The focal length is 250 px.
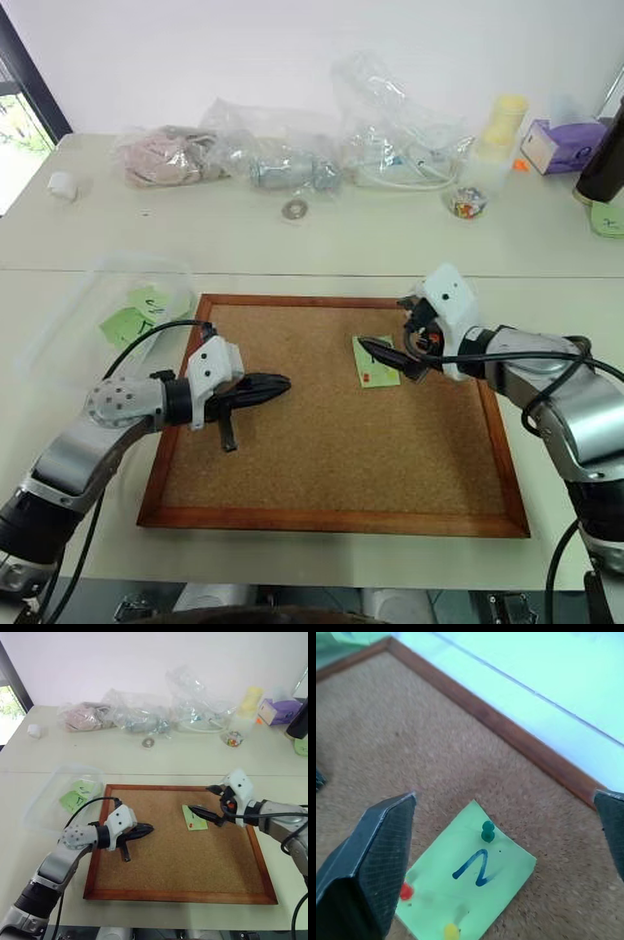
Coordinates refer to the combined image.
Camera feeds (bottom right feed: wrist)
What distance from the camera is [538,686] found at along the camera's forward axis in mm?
237

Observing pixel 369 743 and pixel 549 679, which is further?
pixel 549 679

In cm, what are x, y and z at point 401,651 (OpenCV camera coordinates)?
(-7.1, -13.9, 25.9)

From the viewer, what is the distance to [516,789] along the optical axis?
16.7cm

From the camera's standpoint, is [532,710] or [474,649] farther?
[474,649]

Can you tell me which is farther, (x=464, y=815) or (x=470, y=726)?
(x=470, y=726)

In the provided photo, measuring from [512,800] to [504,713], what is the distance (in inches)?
3.61

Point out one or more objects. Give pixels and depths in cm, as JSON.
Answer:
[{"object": "light green rectangular paper note", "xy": [463, 889], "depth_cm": 13.4}]

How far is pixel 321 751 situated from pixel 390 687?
8.5 cm

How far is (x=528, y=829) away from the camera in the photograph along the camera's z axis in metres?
0.152

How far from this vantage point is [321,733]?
0.667 ft

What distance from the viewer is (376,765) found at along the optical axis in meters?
0.183

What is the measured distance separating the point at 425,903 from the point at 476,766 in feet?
0.305

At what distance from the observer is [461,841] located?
14.9 centimetres

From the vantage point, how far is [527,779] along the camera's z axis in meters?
0.171

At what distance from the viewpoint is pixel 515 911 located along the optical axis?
0.128 m

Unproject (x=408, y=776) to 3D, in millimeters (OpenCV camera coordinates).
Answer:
(-43, -7, 177)

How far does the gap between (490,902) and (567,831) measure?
0.061 metres
